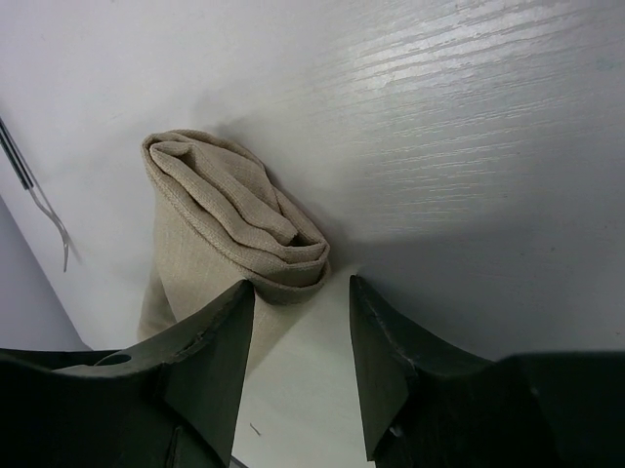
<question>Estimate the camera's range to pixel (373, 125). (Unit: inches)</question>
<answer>4.7 inches</answer>
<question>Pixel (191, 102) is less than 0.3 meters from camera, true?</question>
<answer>Yes</answer>
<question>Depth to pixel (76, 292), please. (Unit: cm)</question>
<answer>54.9 centimeters</answer>
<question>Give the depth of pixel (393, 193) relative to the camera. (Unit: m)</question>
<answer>0.124 meters</answer>
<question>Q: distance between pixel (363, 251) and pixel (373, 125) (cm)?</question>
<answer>4.7 centimeters</answer>
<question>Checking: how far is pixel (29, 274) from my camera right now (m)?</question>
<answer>0.679 meters</answer>
